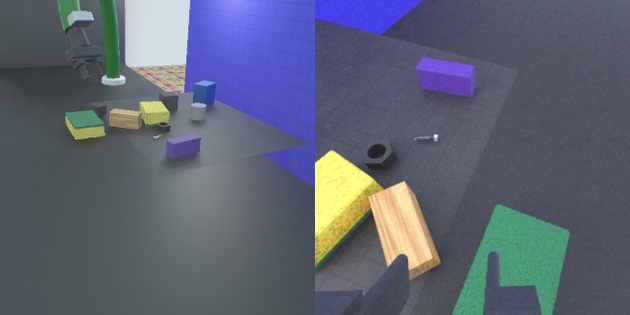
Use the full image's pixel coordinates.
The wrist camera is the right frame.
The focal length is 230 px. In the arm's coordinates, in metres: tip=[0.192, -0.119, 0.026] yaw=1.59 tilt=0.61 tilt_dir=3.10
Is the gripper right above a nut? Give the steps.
Nut: pixel (376, 149)
Going straight down, the gripper lands at: (466, 282)
Gap right in the picture ≈ -0.118 m
Gap up in the picture ≈ 0.146 m
Picture right, in the arm's axes = (cos(yaw), sin(yaw)) = (cos(1.59), sin(1.59)) = (-0.019, 1.000)
Picture up, in the arm's axes = (-sin(yaw), cos(yaw)) = (-1.000, -0.019)
Move = gap right × picture right + gap up × picture up = -0.118 × (-0.019, 1.000) + 0.146 × (-1.000, -0.019) = (-0.144, -0.121) m
Target = tip + move = (0.192, -0.119) + (-0.144, -0.121) = (0.048, -0.240) m
Length of the move = √((-0.144)² + (-0.121)²) = 0.188 m
Lined up (within 0.02 m)? 0.188 ≥ 0.02, so no
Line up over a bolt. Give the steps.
Bolt: pixel (428, 138)
Going straight down, the gripper lands at: (466, 282)
Gap right in the picture ≈ -0.059 m
Gap up in the picture ≈ 0.163 m
Picture right, in the arm's axes = (cos(yaw), sin(yaw)) = (cos(1.59), sin(1.59)) = (-0.019, 1.000)
Picture up, in the arm's axes = (-sin(yaw), cos(yaw)) = (-1.000, -0.019)
Move = gap right × picture right + gap up × picture up = -0.059 × (-0.019, 1.000) + 0.163 × (-1.000, -0.019) = (-0.162, -0.062) m
Target = tip + move = (0.192, -0.119) + (-0.162, -0.062) = (0.030, -0.181) m
Length of the move = √((-0.162)² + (-0.062)²) = 0.173 m
Lined up before the move (within 0.02 m)? 0.173 ≥ 0.02, so no
